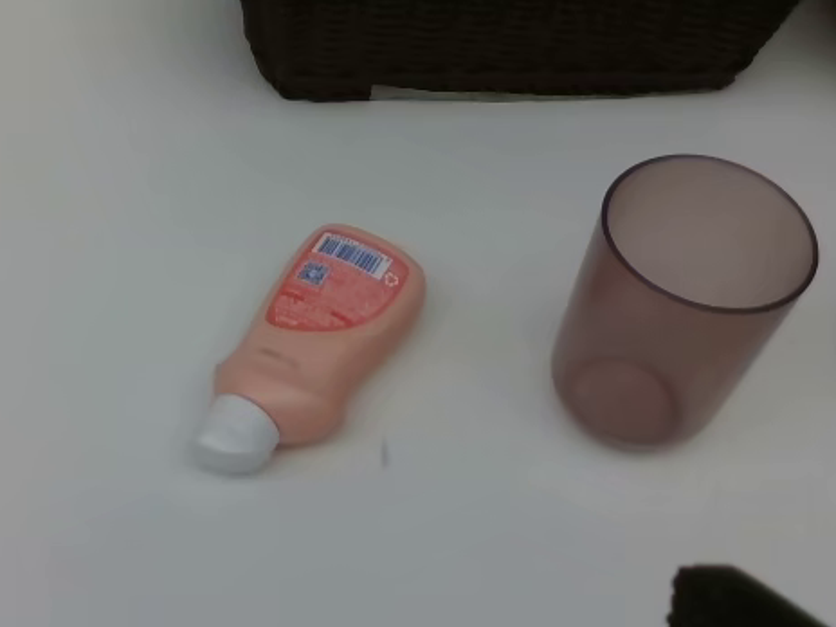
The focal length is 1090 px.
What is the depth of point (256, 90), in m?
0.544
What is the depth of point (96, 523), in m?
0.400
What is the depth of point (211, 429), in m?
0.395
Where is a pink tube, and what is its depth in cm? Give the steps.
Position in the image: (314, 341)
Endpoints: (228, 475), (386, 242)
Apparent size = sqrt((386 - 228)**2 + (475 - 242)**2) = 282 px
Physical size ~ 11.5 cm
Depth = focal length * physical size / apparent size = 1090 * 11.5 / 282 = 44.5 cm
